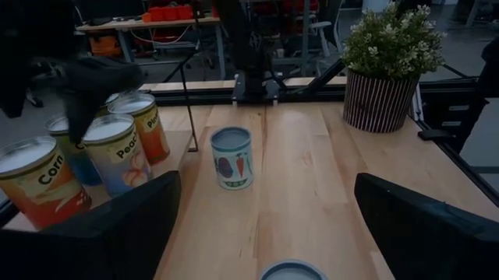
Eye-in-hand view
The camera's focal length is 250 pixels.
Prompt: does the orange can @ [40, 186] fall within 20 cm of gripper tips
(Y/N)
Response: N

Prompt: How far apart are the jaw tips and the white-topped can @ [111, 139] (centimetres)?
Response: 26.5 cm

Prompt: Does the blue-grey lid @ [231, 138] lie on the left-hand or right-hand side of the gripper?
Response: Left

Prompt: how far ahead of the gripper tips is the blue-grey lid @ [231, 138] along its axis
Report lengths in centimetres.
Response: 28.2 cm

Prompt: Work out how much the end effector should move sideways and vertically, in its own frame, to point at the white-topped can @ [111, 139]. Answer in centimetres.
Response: Left 18.0 cm / down 4.5 cm

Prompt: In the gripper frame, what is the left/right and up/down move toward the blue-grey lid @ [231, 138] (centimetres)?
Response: Left 4.3 cm / down 7.7 cm

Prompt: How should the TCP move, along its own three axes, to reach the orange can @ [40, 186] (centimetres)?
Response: Left 24.9 cm / down 8.8 cm / forward 15.1 cm

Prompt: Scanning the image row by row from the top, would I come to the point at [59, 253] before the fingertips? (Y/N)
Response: N

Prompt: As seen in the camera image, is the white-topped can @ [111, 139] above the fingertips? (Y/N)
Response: Y

